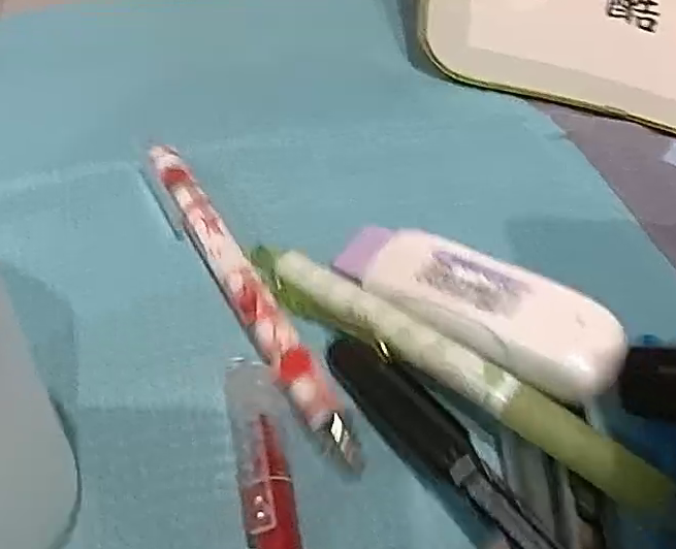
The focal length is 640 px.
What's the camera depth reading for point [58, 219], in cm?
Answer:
About 19.1 cm
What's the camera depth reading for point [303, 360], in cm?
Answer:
About 15.0 cm
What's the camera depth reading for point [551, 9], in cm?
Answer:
About 26.6 cm
